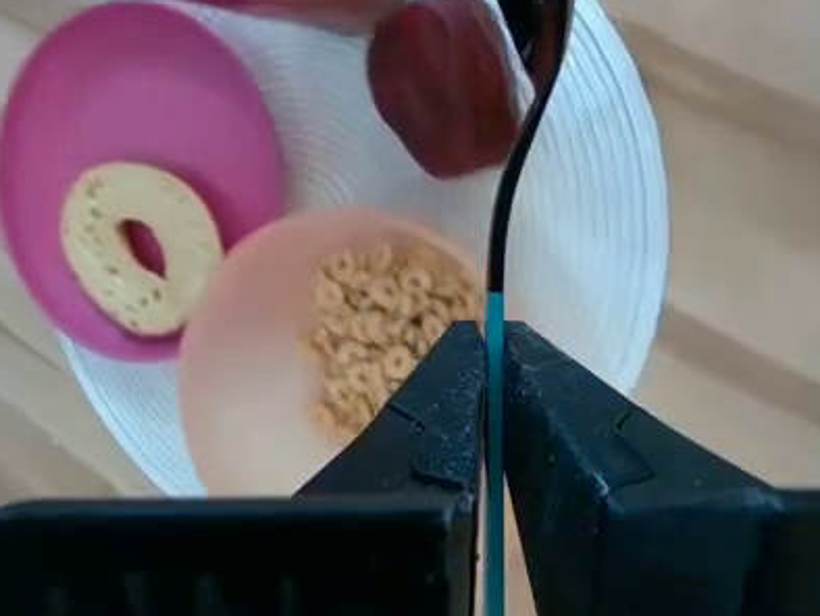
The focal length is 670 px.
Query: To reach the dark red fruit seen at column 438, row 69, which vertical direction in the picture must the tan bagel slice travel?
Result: up
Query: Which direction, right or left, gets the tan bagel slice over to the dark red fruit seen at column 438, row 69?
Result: right
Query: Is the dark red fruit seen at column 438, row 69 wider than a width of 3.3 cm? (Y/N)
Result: Y
